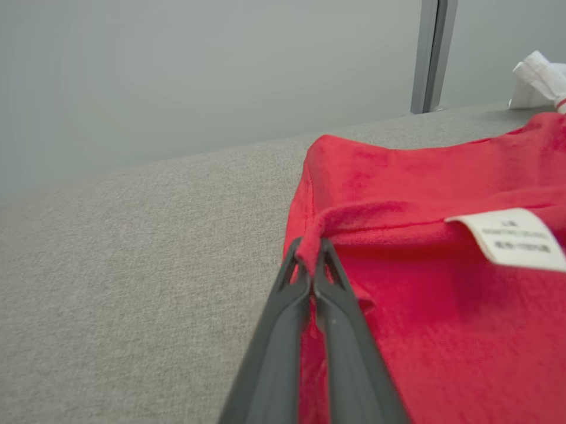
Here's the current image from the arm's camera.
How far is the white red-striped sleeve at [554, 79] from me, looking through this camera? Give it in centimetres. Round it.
20 cm.

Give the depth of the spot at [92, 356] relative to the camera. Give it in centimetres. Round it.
15 cm.

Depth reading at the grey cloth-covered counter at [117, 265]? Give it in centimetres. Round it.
19 cm.

